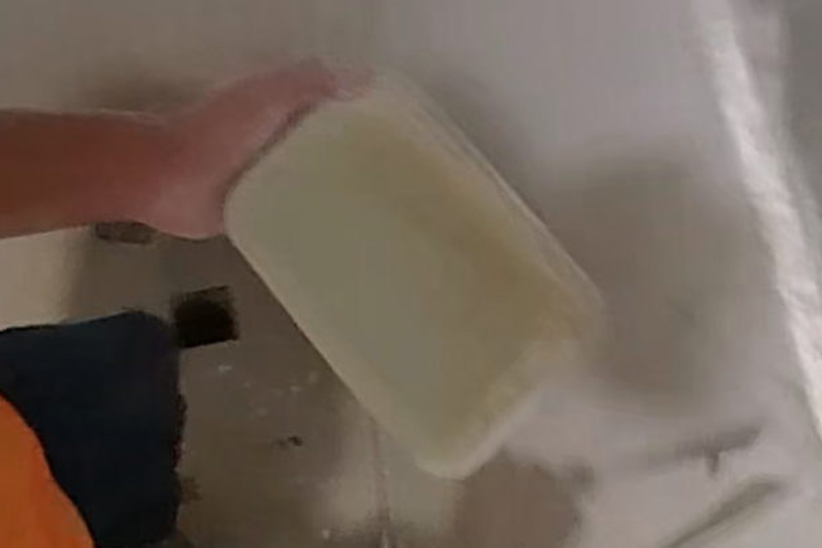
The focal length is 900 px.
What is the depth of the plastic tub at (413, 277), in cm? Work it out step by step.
Edge pixels: (291, 130), (530, 398)
Real span ≈ 18.3 cm
Apparent span = √((530 - 291)² + (398 - 130)²) = 359 px
Distance from the camera = focal length × real span / apparent span = 900 × 18.3 / 359 = 45.9 cm
